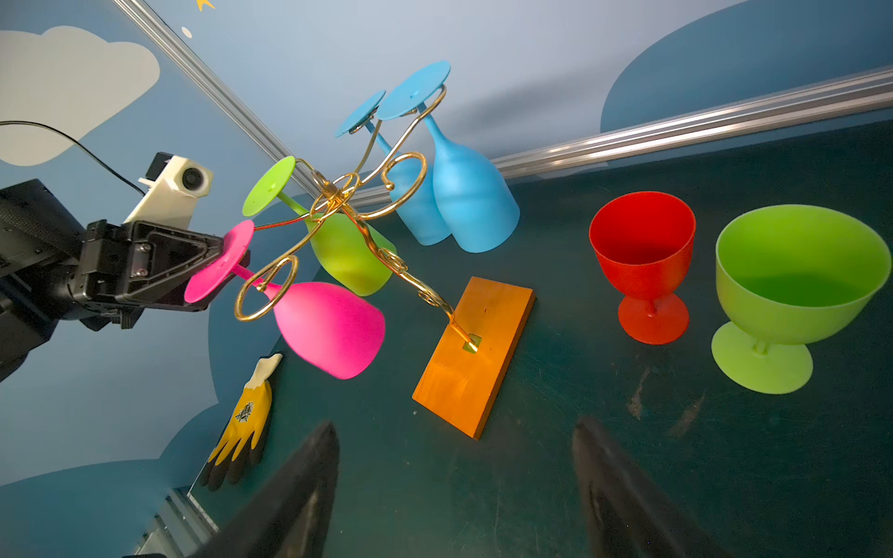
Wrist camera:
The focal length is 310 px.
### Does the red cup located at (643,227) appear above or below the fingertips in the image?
Above

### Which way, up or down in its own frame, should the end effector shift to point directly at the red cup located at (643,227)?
Down

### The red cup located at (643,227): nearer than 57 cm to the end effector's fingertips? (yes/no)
Yes

